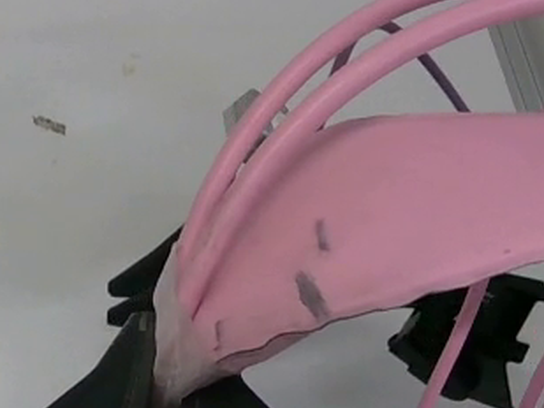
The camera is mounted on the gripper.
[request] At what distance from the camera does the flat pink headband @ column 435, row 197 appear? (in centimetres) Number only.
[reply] 11.6
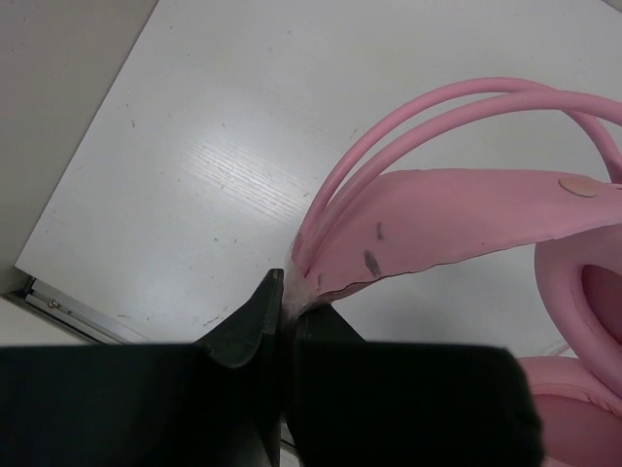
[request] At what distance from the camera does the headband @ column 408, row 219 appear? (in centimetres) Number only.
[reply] 11.1
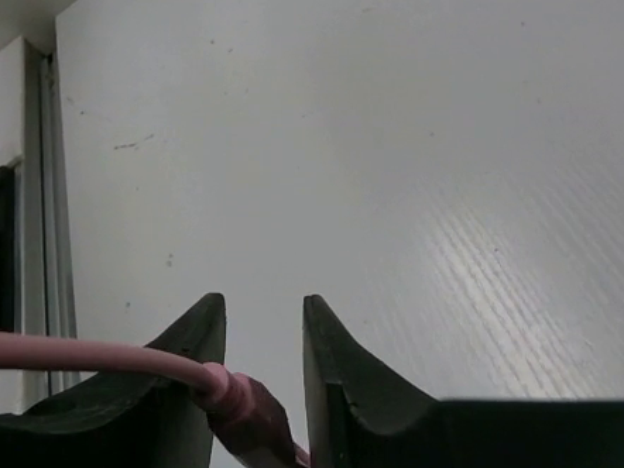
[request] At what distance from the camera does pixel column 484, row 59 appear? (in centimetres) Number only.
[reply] 31.5
